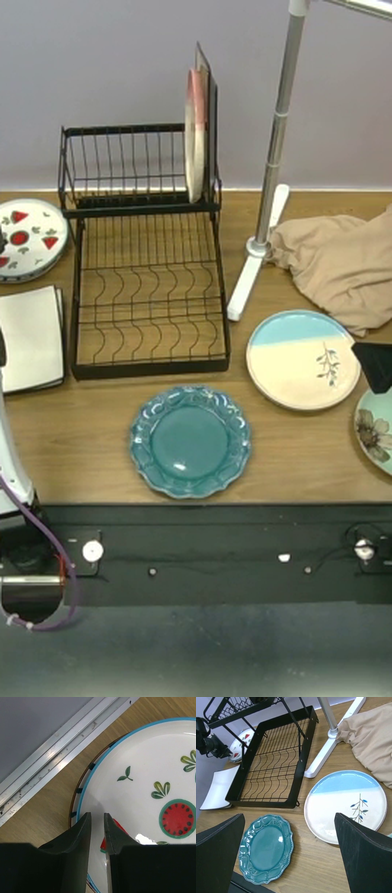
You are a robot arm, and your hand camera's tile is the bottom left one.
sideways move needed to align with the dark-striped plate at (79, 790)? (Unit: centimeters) 1.7 centimeters to the left to line up with the dark-striped plate at (79, 790).
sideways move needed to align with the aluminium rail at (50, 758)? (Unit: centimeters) 5.0 centimeters to the left to line up with the aluminium rail at (50, 758).
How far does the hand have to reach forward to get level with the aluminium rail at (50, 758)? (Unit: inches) 2.2 inches or so.
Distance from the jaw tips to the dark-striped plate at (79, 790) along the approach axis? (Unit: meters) 0.021 meters forward.
